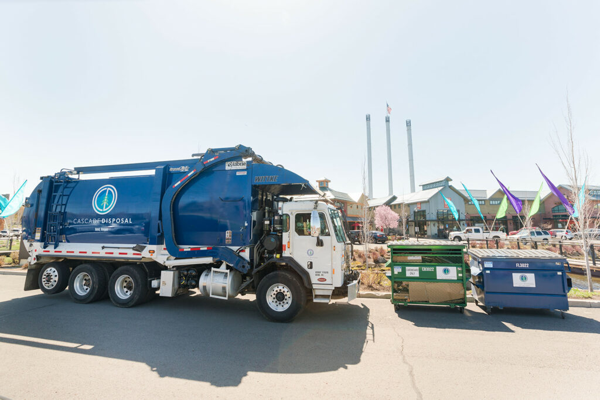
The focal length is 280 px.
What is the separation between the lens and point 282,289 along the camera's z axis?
6.18 meters

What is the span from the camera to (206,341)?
5059mm

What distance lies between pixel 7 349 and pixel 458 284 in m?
9.02

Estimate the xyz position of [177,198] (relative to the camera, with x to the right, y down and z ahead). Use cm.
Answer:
(-316, -5, 715)

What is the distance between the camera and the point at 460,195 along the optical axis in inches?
1940

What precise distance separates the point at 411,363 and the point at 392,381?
0.69 m

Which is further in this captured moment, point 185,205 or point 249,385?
point 185,205

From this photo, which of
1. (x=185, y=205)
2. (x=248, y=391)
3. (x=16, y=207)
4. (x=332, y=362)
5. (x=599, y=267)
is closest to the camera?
(x=248, y=391)

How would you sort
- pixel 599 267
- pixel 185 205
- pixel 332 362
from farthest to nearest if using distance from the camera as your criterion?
pixel 599 267
pixel 185 205
pixel 332 362

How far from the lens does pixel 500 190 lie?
5219cm

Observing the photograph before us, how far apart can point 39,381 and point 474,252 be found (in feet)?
29.4

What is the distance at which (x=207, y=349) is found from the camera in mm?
4699

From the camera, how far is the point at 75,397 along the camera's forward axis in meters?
3.29

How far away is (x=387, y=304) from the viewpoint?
755 centimetres

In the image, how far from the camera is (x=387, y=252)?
1575 cm

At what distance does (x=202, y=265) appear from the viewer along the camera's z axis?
7.16m

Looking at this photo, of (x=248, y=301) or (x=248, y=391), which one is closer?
(x=248, y=391)

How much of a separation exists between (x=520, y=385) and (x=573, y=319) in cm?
419

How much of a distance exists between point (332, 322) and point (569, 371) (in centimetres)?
381

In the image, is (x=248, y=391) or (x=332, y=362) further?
(x=332, y=362)

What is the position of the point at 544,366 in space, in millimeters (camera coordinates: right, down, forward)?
(3637, 2480, 4137)

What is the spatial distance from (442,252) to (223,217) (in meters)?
5.49

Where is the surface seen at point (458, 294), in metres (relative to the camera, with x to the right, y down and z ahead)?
(3.85, 2.31, 6.75)
